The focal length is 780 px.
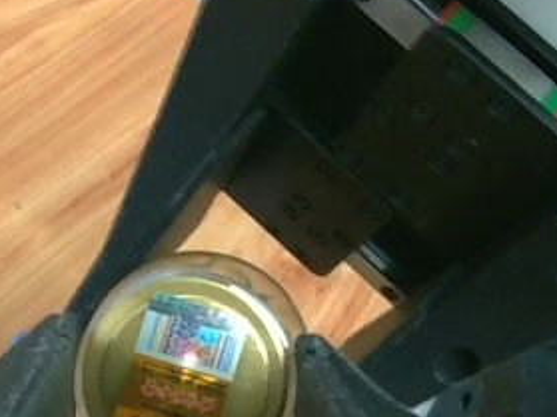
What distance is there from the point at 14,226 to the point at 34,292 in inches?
1.85

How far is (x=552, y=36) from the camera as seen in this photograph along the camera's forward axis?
15.2 cm

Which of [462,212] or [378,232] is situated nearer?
[462,212]

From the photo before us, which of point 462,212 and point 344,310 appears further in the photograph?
point 344,310

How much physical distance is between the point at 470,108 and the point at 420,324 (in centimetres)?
4.4

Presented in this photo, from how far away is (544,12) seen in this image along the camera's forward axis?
14.9 cm

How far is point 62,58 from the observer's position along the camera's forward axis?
565mm

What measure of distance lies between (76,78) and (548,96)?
18.17 inches

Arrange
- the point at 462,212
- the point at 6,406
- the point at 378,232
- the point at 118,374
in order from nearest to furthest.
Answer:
the point at 6,406 → the point at 118,374 → the point at 462,212 → the point at 378,232

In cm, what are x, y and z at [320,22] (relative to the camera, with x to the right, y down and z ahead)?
(0.9, -4.0, 17.4)

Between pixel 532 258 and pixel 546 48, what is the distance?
1.54 inches

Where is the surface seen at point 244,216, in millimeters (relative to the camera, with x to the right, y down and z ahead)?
(-25, 6, 553)

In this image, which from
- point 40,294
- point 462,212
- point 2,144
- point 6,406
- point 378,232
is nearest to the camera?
point 6,406

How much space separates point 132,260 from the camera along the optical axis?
175 mm

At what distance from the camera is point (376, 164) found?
179 mm

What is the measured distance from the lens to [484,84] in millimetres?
148

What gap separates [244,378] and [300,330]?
0.019 metres

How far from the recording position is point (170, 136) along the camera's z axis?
17.0 cm

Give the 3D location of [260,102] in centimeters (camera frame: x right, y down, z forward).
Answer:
(-0.4, -2.2, 16.9)

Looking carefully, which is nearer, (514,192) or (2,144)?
(514,192)

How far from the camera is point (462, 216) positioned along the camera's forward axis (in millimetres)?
173

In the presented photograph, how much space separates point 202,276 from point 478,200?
6.3cm

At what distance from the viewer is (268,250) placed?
547 mm
